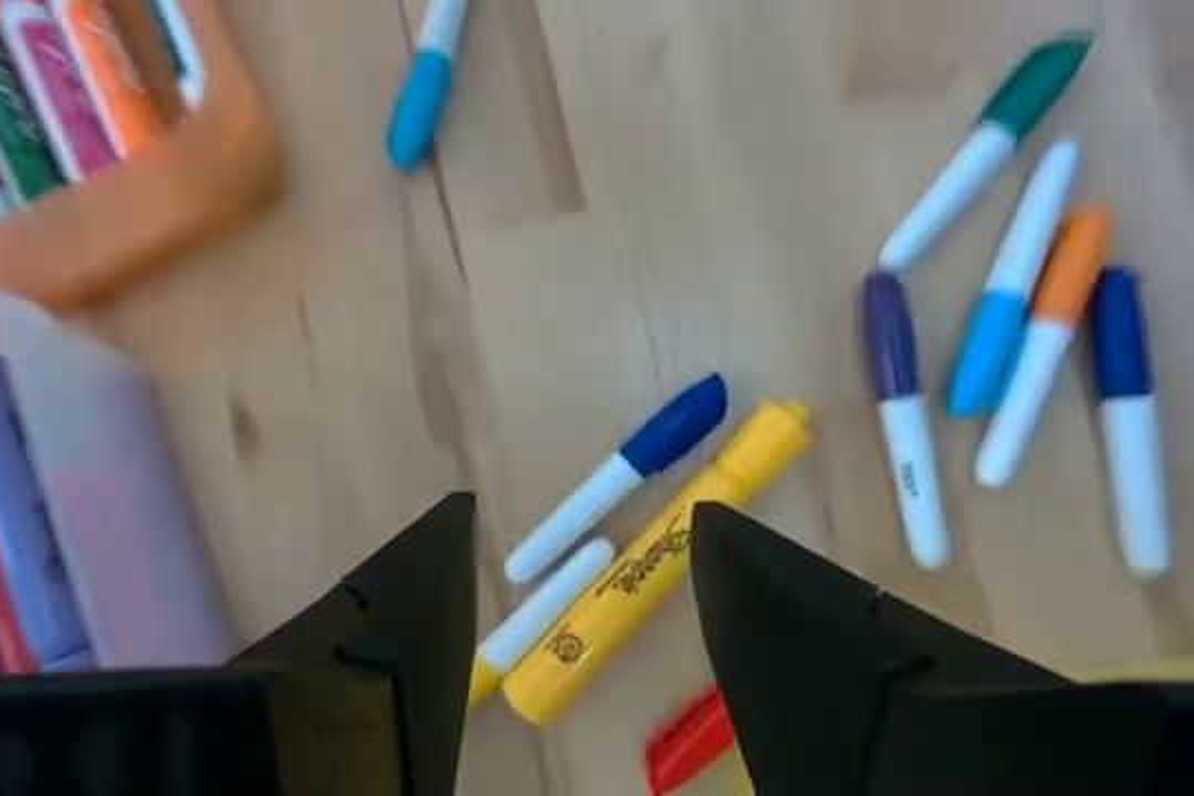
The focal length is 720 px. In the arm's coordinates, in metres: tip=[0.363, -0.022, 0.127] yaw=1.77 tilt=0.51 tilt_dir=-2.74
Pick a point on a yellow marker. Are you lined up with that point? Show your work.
Yellow marker: at (666, 560)
Going straight down, the gripper lands at: (604, 522)
Error right in the image ≈ 0.018 m
Error up in the image ≈ -0.011 m
Image right, in the arm's axes = (cos(yaw), sin(yaw)) = (cos(1.77), sin(1.77)) = (-0.198, 0.980)
Image up, in the arm's axes = (-sin(yaw), cos(yaw)) = (-0.980, -0.198)
Move = error right × image right + error up × image up = 0.018 × (-0.198, 0.980) + (-0.011) × (-0.980, -0.198) = (0.007, 0.020) m
New position = tip + move = (0.363, -0.022) + (0.007, 0.020) = (0.370, -0.002) m
Distance to move = √(0.007² + 0.020²) = 0.021 m
Lined up (within 0.02 m)? 0.021 ≥ 0.02, so no
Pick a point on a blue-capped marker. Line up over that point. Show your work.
Blue-capped marker: at (618, 474)
Going straight down, the gripper lands at: (604, 522)
Error right in the image ≈ 0.005 m
Error up in the image ≈ 0.014 m
Image right, in the arm's axes = (cos(yaw), sin(yaw)) = (cos(1.77), sin(1.77)) = (-0.198, 0.980)
Image up, in the arm's axes = (-sin(yaw), cos(yaw)) = (-0.980, -0.198)
Move = error right × image right + error up × image up = 0.005 × (-0.198, 0.980) + 0.014 × (-0.980, -0.198) = (-0.015, 0.002) m
New position = tip + move = (0.363, -0.022) + (-0.015, 0.002) = (0.348, -0.020) m
Distance to move = √((-0.015)² + 0.002²) = 0.015 m
Lined up before moving (within 0.02 m)? 0.015 < 0.02, so yes
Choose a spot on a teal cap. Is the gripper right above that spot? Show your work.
Teal cap: at (1033, 89)
Going straight down, the gripper lands at: (604, 522)
Error right in the image ≈ 0.130 m
Error up in the image ≈ 0.127 m
Image right, in the arm's axes = (cos(yaw), sin(yaw)) = (cos(1.77), sin(1.77)) = (-0.198, 0.980)
Image up, in the arm's axes = (-sin(yaw), cos(yaw)) = (-0.980, -0.198)
Move = error right × image right + error up × image up = 0.130 × (-0.198, 0.980) + 0.127 × (-0.980, -0.198) = (-0.150, 0.102) m
New position = tip + move = (0.363, -0.022) + (-0.150, 0.102) = (0.213, 0.080) m
Distance to move = √((-0.150)² + 0.102²) = 0.181 m
Lined up (within 0.02 m)? 0.181 ≥ 0.02, so no
